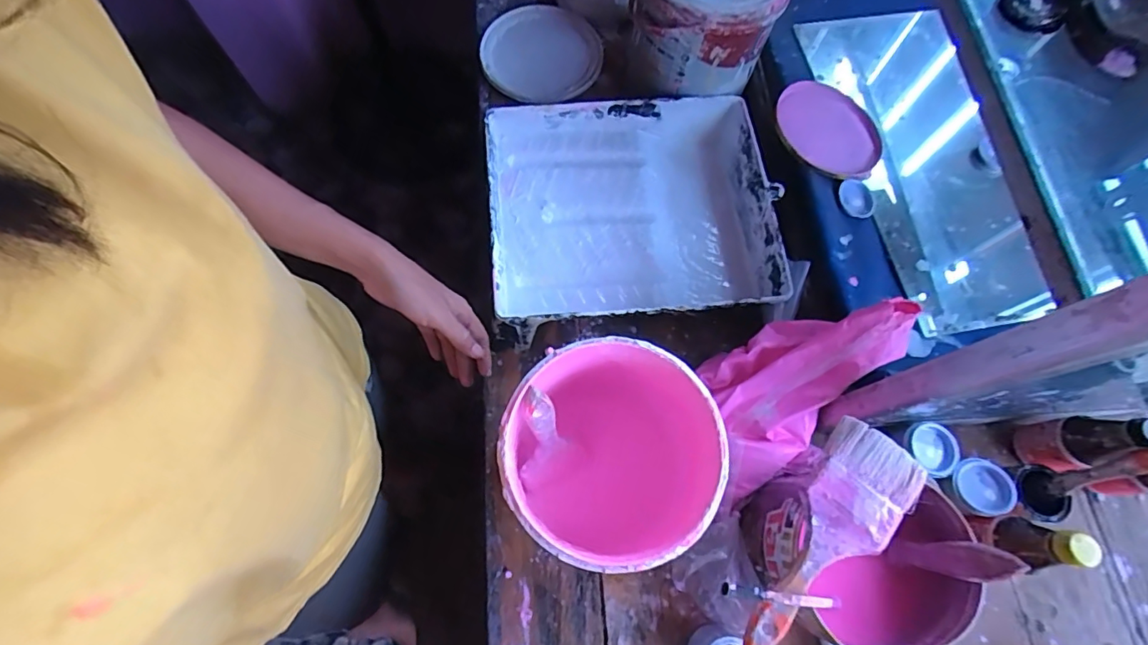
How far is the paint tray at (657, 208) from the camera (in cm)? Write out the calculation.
Edge pixels: (490, 206), (774, 208)
Actual size ~ 35.8 cm
Size in pixels = sqrt((774 - 490)**2 + (208 - 206)**2) = 284 px
Focal length ~ 520 px
Distance = focal length * actual size / size in pixels = 520 * 35.8 / 284 = 65.5 cm
